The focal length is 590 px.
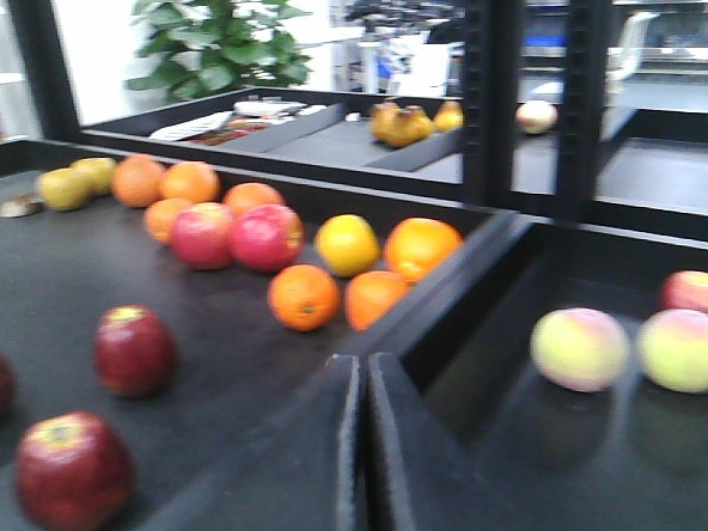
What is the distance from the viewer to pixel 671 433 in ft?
1.680

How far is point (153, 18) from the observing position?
273.8 cm

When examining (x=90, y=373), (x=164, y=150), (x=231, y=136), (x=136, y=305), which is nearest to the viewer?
(x=90, y=373)

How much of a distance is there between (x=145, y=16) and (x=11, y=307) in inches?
95.92

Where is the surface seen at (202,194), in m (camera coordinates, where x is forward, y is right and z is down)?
(1.027, -0.262, -0.123)

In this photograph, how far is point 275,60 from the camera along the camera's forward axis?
2.701m

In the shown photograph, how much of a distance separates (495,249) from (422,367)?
0.776 ft

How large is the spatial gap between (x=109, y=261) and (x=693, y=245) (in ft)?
2.574

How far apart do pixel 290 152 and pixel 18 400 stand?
0.984m

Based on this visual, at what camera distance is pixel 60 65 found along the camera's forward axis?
52.75 inches

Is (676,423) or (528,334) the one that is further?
(528,334)

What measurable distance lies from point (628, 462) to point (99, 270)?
0.710m

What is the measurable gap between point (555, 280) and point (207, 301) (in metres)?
0.451

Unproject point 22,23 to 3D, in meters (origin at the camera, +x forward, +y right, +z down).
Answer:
(1.274, -0.710, -0.520)

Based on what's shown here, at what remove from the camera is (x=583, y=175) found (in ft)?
2.516

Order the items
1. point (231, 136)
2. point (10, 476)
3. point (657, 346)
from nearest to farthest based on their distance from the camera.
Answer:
point (10, 476) < point (657, 346) < point (231, 136)

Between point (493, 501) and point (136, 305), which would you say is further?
point (136, 305)

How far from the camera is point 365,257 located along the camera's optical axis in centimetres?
77.7

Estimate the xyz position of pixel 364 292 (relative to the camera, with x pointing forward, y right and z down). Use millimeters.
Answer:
(634, 11, 29)

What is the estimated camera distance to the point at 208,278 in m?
0.825

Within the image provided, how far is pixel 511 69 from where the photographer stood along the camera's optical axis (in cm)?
80.4

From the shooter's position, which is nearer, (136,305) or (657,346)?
(657,346)

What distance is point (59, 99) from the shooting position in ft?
4.472
